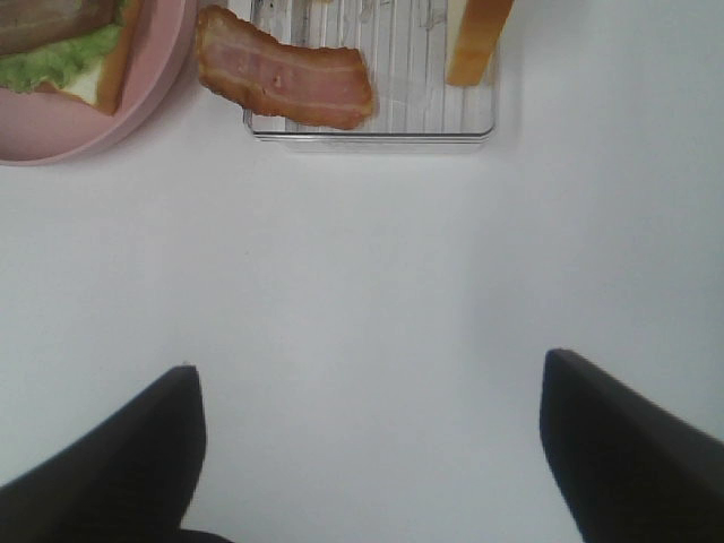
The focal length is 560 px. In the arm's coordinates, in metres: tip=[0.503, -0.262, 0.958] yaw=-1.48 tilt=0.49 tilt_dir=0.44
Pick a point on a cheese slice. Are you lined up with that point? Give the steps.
Cheese slice: at (476, 22)
Where the gripper would land: (416, 339)
Gap right in the picture ≈ 0.031 m
Gap up in the picture ≈ 0.146 m
Picture right, in the arm's axes = (cos(yaw), sin(yaw)) = (cos(-1.48), sin(-1.48)) = (0.091, -0.996)
Picture up, in the arm's axes = (-sin(yaw), cos(yaw)) = (0.996, 0.091)
Move = gap right × picture right + gap up × picture up = 0.031 × (0.091, -0.996) + 0.146 × (0.996, 0.091) = (0.148, -0.018) m
New position = tip + move = (0.503, -0.262) + (0.148, -0.018) = (0.651, -0.280) m
Length of the move = √(0.148² + (-0.018)²) = 0.149 m
Lined up (within 0.02 m)? 0.149 ≥ 0.02, so no
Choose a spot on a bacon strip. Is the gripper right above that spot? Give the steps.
Bacon strip: at (318, 87)
Where the gripper would land: (416, 339)
Gap right in the picture ≈ -0.052 m
Gap up in the picture ≈ 0.140 m
Picture right, in the arm's axes = (cos(yaw), sin(yaw)) = (cos(-1.48), sin(-1.48)) = (0.091, -0.996)
Picture up, in the arm's axes = (-sin(yaw), cos(yaw)) = (0.996, 0.091)
Move = gap right × picture right + gap up × picture up = -0.052 × (0.091, -0.996) + 0.140 × (0.996, 0.091) = (0.135, 0.065) m
New position = tip + move = (0.503, -0.262) + (0.135, 0.065) = (0.638, -0.197) m
Length of the move = √(0.135² + 0.065²) = 0.150 m
Lined up (within 0.02 m)? 0.150 ≥ 0.02, so no
